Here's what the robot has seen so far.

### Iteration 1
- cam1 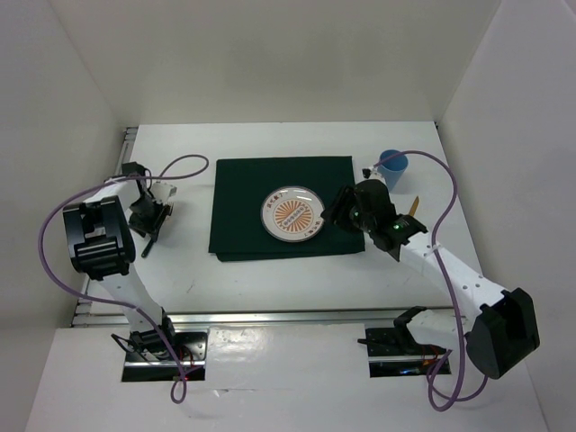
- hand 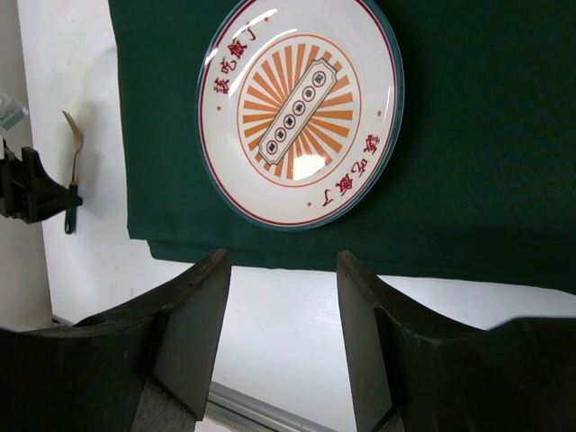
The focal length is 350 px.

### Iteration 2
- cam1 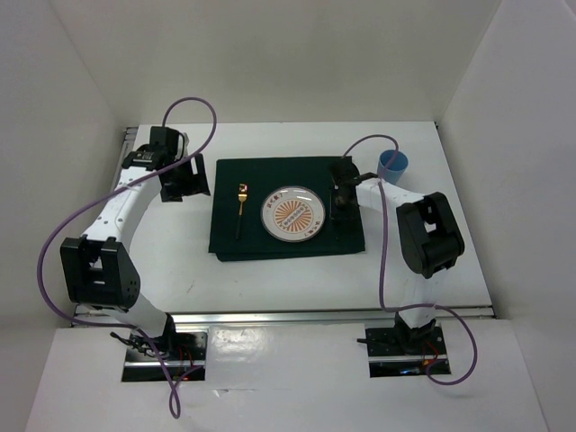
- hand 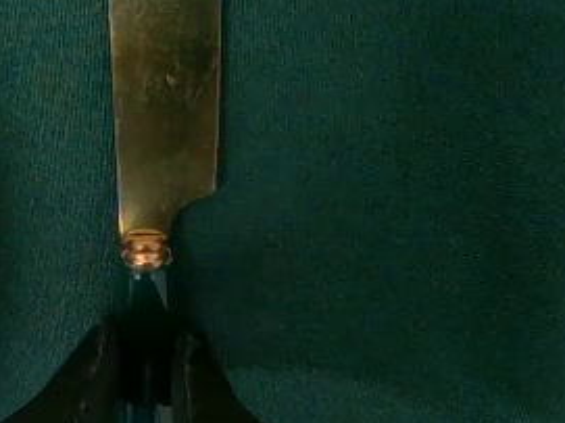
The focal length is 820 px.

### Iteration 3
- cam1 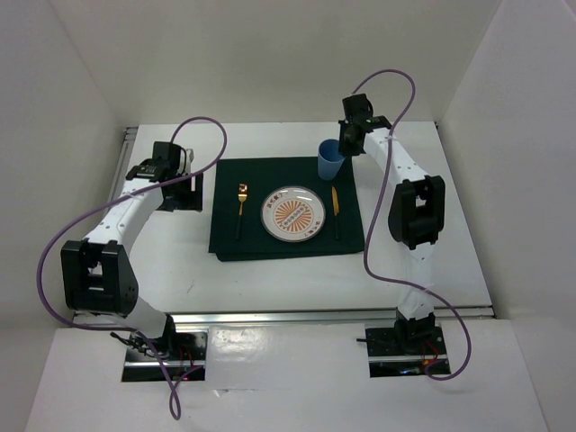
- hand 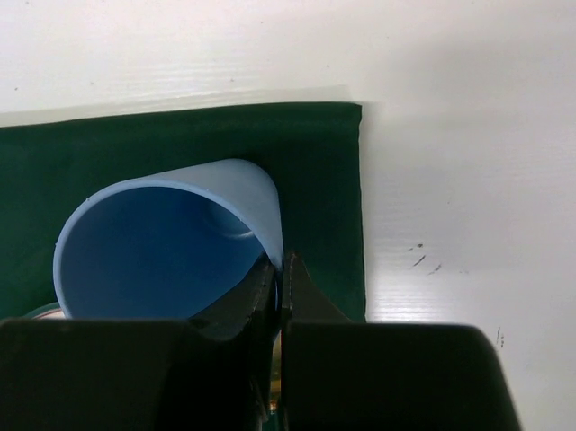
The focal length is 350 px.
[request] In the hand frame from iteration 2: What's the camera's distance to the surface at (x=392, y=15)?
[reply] 0.121 metres
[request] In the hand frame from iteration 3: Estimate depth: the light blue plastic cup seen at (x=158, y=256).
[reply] 0.177 metres
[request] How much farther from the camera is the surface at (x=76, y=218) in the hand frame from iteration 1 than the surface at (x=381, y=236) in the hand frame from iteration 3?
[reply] 0.292 metres
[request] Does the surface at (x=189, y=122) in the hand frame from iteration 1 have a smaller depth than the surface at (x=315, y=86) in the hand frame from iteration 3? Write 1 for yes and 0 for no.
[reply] 0
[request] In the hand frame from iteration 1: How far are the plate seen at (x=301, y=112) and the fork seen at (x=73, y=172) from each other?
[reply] 0.423 metres
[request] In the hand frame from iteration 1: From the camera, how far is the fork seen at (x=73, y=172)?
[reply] 0.535 metres
